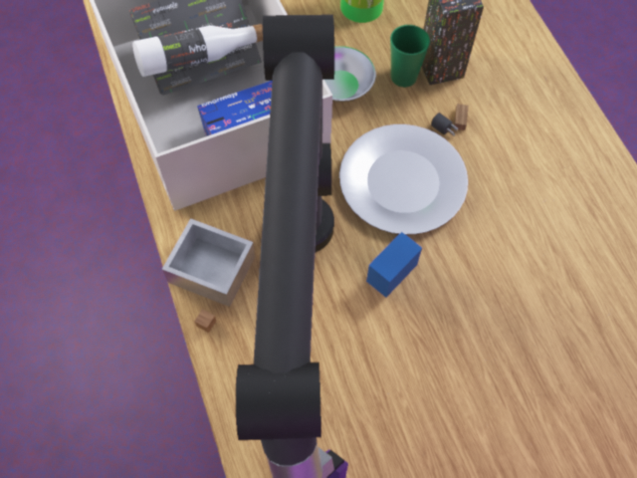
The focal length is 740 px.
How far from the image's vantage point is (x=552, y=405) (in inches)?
45.08

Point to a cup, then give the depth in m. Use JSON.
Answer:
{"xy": [403, 62], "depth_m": 1.351}

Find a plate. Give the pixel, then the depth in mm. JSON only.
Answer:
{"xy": [403, 178], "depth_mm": 1327}

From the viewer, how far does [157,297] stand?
2.066 m

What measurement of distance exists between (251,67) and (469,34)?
0.421 meters

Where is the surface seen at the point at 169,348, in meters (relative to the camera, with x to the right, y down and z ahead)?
(-0.400, 0.293, 2.000)

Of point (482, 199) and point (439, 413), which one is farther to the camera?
point (482, 199)

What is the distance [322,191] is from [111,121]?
1.429 meters

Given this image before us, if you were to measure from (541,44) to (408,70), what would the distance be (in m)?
0.313

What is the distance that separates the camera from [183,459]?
6.126ft

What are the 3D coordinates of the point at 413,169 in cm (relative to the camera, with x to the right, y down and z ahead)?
(17.3, -12.6, 133.6)

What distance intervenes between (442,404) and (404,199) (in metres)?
0.368

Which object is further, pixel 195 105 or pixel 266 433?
pixel 195 105

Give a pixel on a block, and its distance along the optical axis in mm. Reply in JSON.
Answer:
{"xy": [461, 117], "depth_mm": 1373}

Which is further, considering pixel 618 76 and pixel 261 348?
pixel 618 76

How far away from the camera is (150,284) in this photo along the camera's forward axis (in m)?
2.084

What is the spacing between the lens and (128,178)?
2240 mm

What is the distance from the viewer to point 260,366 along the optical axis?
779 mm

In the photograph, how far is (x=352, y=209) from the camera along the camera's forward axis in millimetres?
1282

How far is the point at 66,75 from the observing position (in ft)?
7.926
